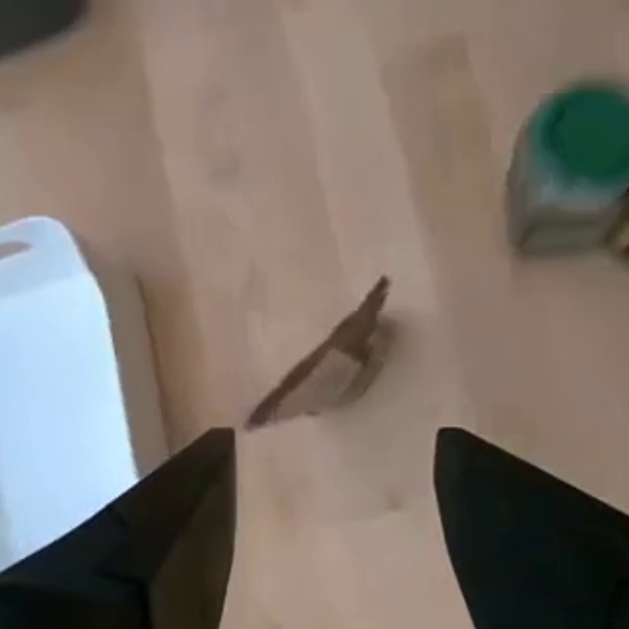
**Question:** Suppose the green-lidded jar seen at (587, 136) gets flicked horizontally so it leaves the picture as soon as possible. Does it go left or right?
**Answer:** right

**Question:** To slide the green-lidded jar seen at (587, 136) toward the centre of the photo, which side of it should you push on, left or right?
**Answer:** right

